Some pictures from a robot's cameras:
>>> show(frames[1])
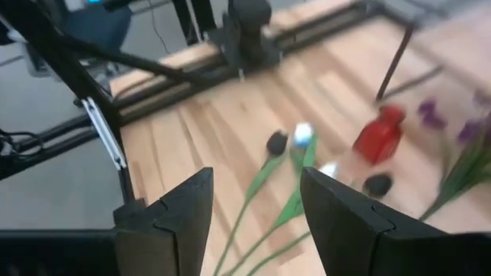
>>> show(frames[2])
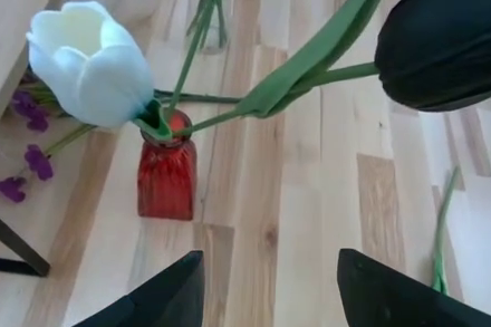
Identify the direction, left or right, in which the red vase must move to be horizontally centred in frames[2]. right
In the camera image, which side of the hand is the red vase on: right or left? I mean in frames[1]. right
